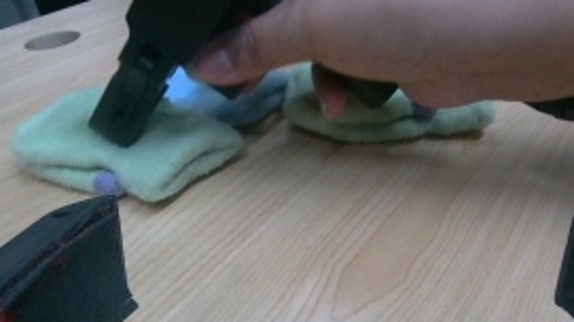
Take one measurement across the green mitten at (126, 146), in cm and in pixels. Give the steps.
Physical span ≈ 10.9 cm
Edge pixels: (22, 126), (220, 165)
Span in pixels = √((220 − 22)² + (165 − 126)²) = 202 px
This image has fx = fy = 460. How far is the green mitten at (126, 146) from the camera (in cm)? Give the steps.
Distance = focal length × physical span / span in pixels = 460 × 10.9 / 202 = 24.8 cm
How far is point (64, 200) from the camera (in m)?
0.23
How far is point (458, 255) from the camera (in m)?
0.18
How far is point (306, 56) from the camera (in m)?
0.18
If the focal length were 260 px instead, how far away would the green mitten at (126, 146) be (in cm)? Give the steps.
Distance = focal length × physical span / span in pixels = 260 × 10.9 / 202 = 14.0 cm
